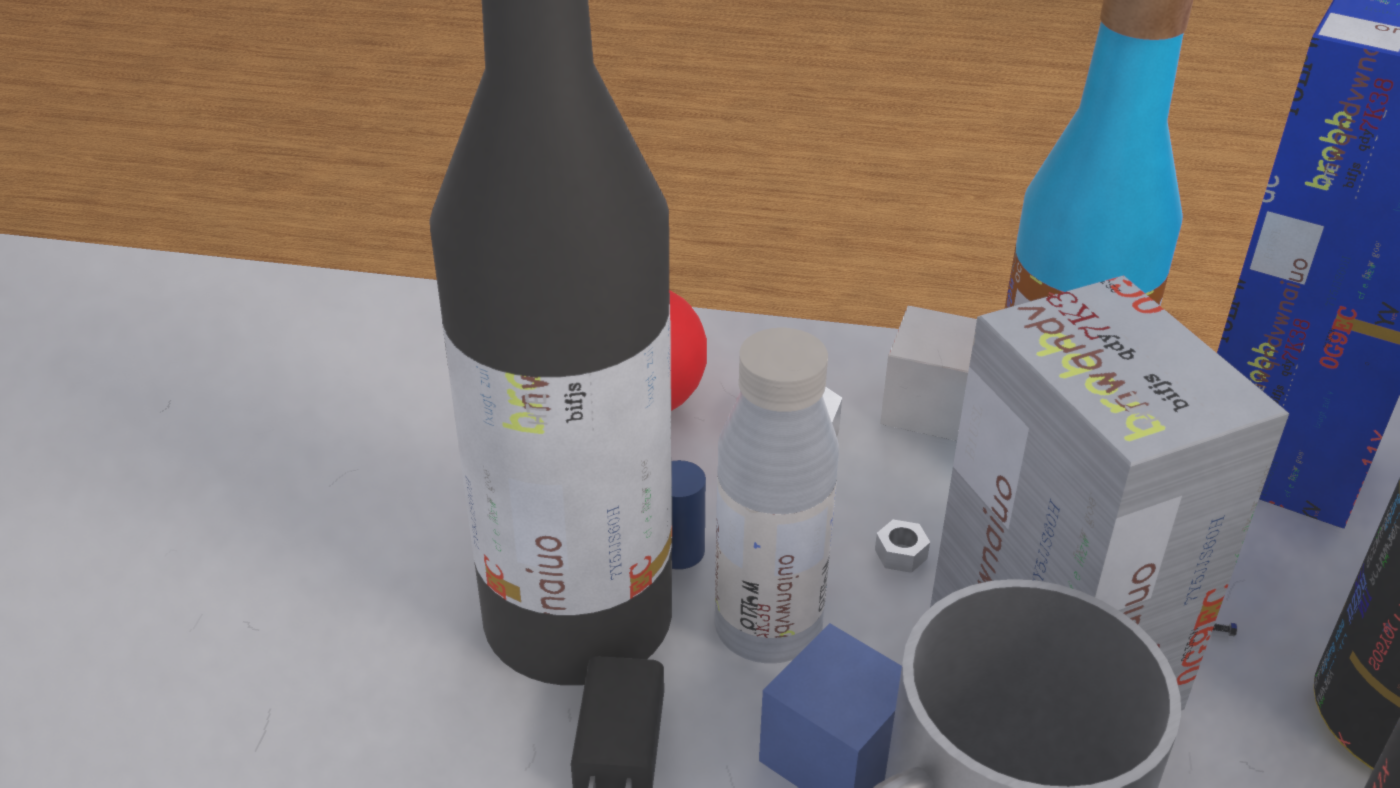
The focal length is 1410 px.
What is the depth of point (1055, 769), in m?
0.47
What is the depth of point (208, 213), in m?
2.00
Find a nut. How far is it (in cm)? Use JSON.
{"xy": [902, 537], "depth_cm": 59.5}
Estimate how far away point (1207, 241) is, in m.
1.97
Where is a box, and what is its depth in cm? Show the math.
Location: (1107, 462)
Opposite edges: (960, 425), (1248, 527)
Apparent size = √((1248 - 960)² + (527 - 425)²) = 306 px
Actual size ≈ 10.1 cm
Distance from the camera = focal length × actual size / apparent size = 1410 × 10.1 / 306 = 46.5 cm
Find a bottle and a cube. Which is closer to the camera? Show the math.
Bottle: at (775, 499), depth ≈ 49.2 cm
Cube: at (928, 373), depth ≈ 63.1 cm
Comparison: 49.2 < 63.1
Closer: bottle
